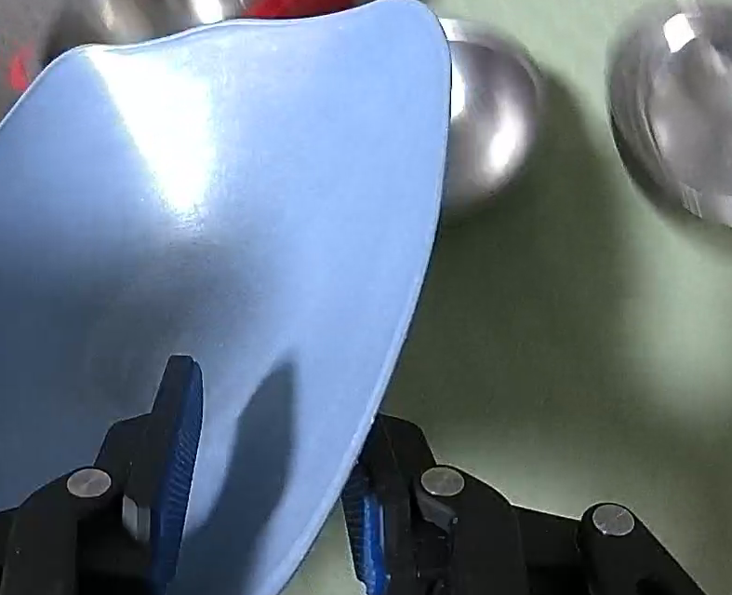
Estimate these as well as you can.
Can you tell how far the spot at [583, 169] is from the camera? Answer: Approximately 26.4 cm.
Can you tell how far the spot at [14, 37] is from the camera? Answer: Approximately 107.9 cm.
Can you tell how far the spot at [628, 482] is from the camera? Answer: Approximately 19.3 cm.
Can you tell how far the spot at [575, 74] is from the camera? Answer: Approximately 29.4 cm.
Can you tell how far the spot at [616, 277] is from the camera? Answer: Approximately 23.1 cm.
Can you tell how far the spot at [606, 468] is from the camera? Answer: Approximately 19.8 cm.
